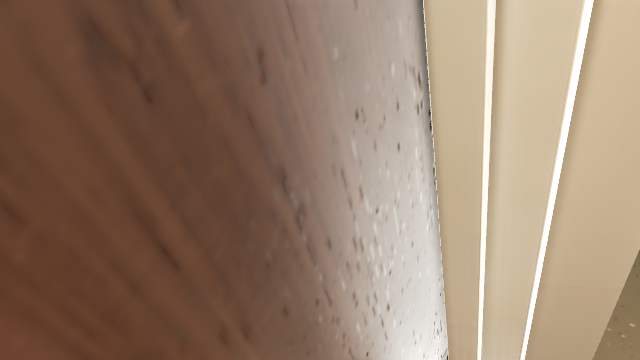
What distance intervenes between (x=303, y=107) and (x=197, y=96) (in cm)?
5.1

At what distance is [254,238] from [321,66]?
0.193 ft

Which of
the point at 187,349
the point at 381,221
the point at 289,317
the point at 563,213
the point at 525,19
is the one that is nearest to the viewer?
the point at 187,349

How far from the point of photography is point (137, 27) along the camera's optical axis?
0.368ft

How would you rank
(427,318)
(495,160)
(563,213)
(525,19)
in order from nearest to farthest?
(525,19) → (495,160) → (563,213) → (427,318)

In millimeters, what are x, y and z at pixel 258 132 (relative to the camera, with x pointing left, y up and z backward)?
(17, 13, -159)

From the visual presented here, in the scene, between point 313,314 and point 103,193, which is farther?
point 313,314

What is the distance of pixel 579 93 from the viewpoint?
28.9 cm

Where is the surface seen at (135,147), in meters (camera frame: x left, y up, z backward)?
(0.039, 0.007, -0.120)

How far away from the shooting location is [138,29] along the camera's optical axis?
0.369ft

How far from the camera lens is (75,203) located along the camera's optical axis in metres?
0.110

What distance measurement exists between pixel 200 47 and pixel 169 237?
0.046 m

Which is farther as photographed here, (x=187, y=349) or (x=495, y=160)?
(x=495, y=160)

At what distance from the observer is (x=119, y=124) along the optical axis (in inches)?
4.51

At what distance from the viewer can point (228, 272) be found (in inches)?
6.47

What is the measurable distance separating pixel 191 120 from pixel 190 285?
0.149 ft

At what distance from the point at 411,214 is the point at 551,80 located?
102mm

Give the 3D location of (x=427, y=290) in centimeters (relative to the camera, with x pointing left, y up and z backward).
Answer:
(-7.5, -7.7, -39.5)

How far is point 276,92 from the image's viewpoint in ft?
0.532

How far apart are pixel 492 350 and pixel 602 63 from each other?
1.025 ft

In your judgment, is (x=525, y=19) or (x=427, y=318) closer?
(x=525, y=19)

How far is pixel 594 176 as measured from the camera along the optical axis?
32.8 centimetres

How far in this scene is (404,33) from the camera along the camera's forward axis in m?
0.236
